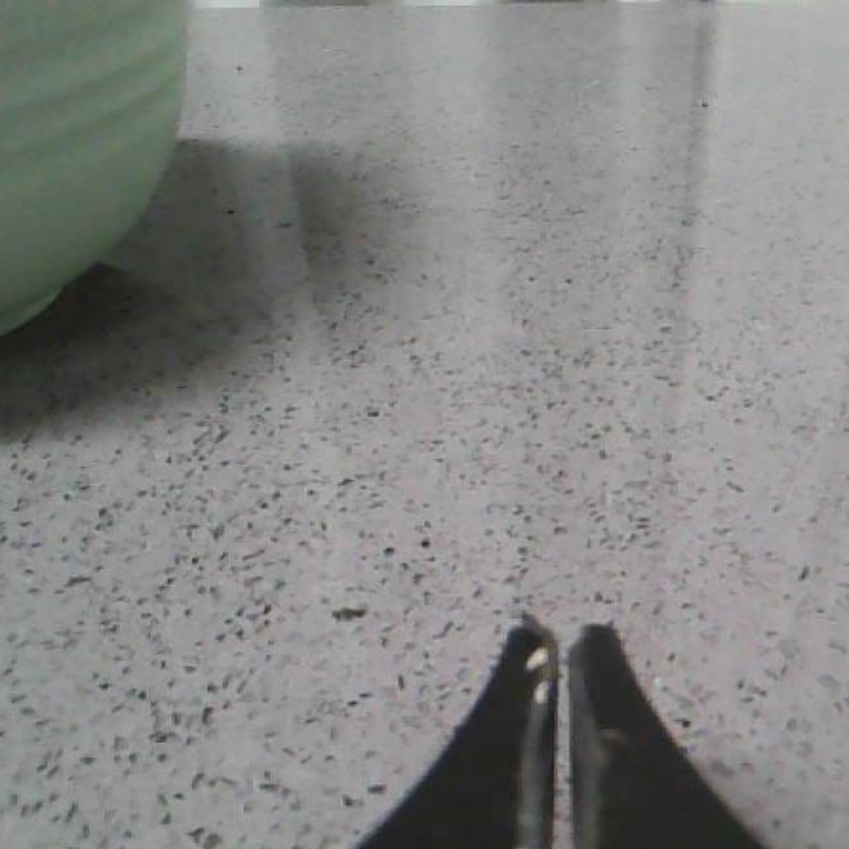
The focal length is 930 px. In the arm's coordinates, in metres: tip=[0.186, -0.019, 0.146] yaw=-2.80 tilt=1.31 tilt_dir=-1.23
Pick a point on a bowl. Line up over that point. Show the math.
Bowl: pixel (61, 86)
Spot straight below the gripper: (574, 846)
Gap right in the picture ≈ -0.101 m
Gap up in the picture ≈ 0.128 m
Picture right, in the arm's axes = (cos(yaw), sin(yaw)) = (cos(-2.80), sin(-2.80)) = (-0.942, -0.335)
Picture up, in the arm's axes = (-sin(yaw), cos(yaw)) = (0.335, -0.942)
Move = gap right · picture right + gap up · picture up = -0.101 · (-0.942, -0.335) + 0.128 · (0.335, -0.942) = (0.138, -0.087) m
Target = tip + move = (0.186, -0.019) + (0.138, -0.087) = (0.324, -0.106) m
Distance to move = √(0.138² + (-0.087)²) = 0.163 m
Lined up before the move (within 0.02 m)? 0.163 ≥ 0.02, so no
